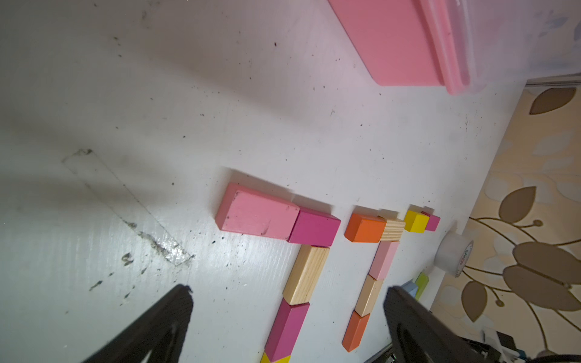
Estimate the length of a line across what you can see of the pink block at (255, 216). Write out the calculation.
Actual size ≈ 3.0 cm
Edges: (250, 234), (264, 193)
Size in pixels = √((264 - 250)² + (234 - 193)²) = 43 px
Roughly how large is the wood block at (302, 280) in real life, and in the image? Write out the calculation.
Actual size ≈ 6.0 cm
Edges: (292, 305), (316, 246)
Size in pixels = √((316 - 292)² + (305 - 246)²) = 64 px
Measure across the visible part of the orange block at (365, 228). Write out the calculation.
Actual size ≈ 3.2 cm
Edges: (363, 242), (367, 216)
Size in pixels = √((367 - 363)² + (242 - 216)²) = 26 px
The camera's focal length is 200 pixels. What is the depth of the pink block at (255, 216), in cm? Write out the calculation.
Depth = focal length · actual size / size in pixels = 200 · 3.0 / 43 = 14.0 cm
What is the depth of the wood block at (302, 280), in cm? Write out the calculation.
Depth = focal length · actual size / size in pixels = 200 · 6.0 / 64 = 18.8 cm
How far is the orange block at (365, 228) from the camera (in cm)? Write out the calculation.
Depth = focal length · actual size / size in pixels = 200 · 3.2 / 26 = 24.6 cm
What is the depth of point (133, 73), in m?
0.099
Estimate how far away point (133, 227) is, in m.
0.117
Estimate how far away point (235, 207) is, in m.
0.134
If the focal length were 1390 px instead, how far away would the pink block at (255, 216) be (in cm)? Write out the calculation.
Depth = focal length · actual size / size in pixels = 1390 · 3.0 / 43 = 97.0 cm
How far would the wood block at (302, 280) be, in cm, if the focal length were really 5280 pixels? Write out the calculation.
Depth = focal length · actual size / size in pixels = 5280 · 6.0 / 64 = 495.0 cm
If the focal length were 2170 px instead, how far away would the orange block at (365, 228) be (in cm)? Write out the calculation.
Depth = focal length · actual size / size in pixels = 2170 · 3.2 / 26 = 267.1 cm
